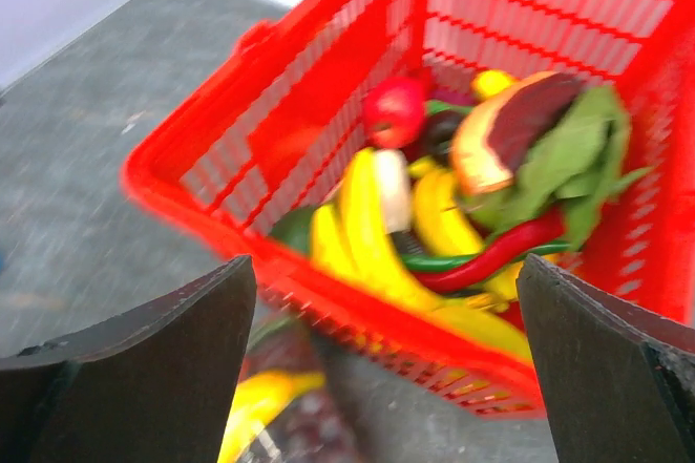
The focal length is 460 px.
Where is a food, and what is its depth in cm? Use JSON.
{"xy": [395, 100], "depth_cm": 48.5}
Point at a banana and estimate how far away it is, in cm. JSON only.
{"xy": [385, 274], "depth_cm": 36.1}
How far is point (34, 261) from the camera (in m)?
0.476
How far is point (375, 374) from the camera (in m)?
0.438
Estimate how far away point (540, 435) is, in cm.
41.8
